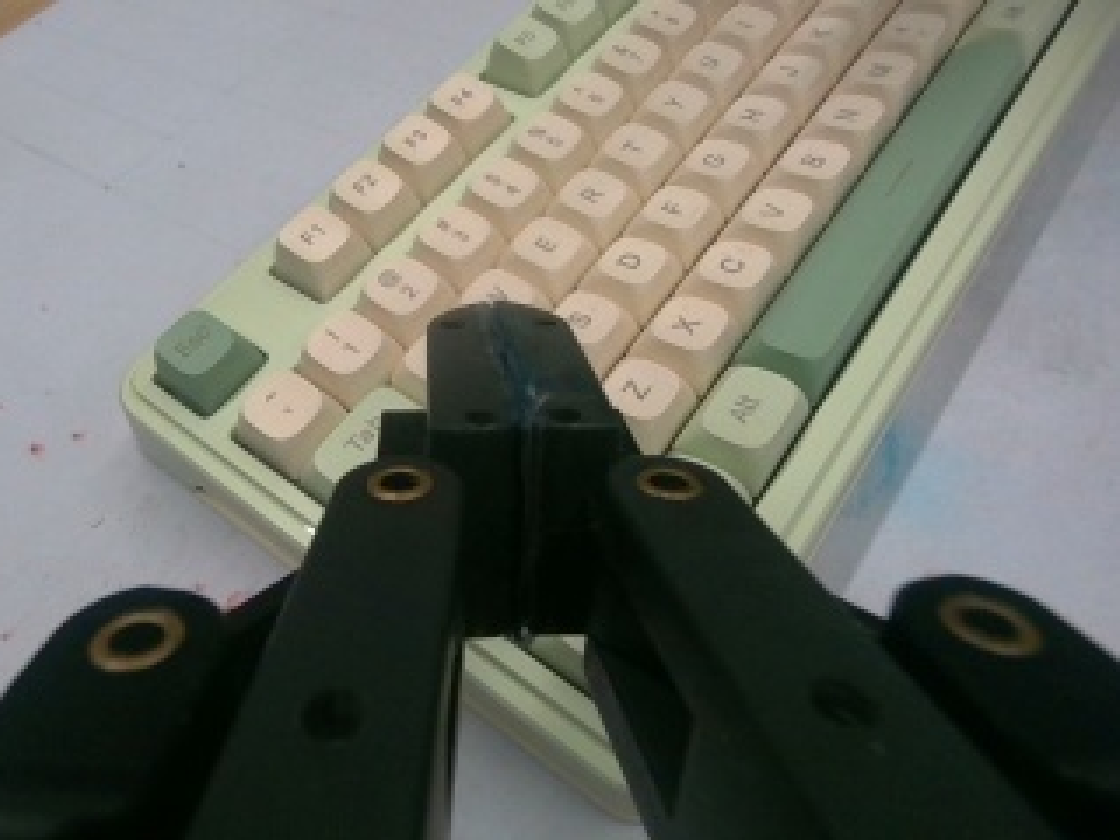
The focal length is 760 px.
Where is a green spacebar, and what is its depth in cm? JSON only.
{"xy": [803, 337], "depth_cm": 14.8}
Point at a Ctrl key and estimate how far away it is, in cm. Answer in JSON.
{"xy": [208, 358], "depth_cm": 16.1}
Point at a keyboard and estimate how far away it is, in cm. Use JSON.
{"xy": [715, 176], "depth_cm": 17.4}
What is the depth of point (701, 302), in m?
0.155
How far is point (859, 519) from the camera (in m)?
0.154
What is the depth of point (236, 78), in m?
0.298
